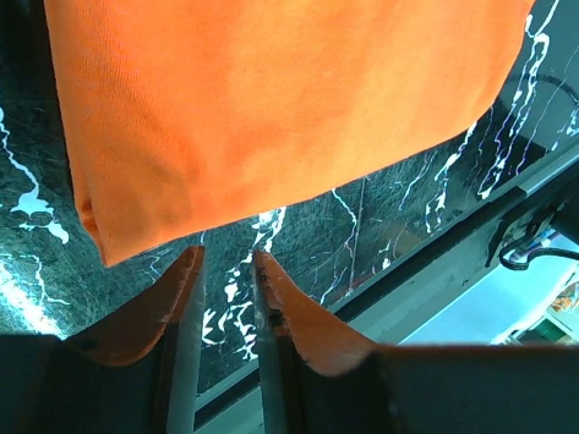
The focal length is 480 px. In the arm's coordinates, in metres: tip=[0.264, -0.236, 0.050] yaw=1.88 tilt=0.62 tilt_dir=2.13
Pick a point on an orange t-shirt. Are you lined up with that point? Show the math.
Orange t-shirt: pixel (258, 53)
Where the gripper would land, going straight down: (201, 228)
Gap right in the picture ≈ 0.020 m
Gap up in the picture ≈ 0.057 m
Picture right, in the arm's axes = (cos(yaw), sin(yaw)) = (cos(1.88), sin(1.88)) = (-0.304, 0.953)
Picture up, in the arm's axes = (-sin(yaw), cos(yaw)) = (-0.953, -0.304)
Move = gap right * picture right + gap up * picture up = 0.020 * (-0.304, 0.953) + 0.057 * (-0.953, -0.304) = (-0.060, 0.002) m
New position = tip + move = (0.264, -0.236) + (-0.060, 0.002) = (0.204, -0.234) m
Length of the move = sqrt((-0.060)^2 + 0.002^2) = 0.060 m
Lined up (within 0.02 m)? 0.060 >= 0.02, so no
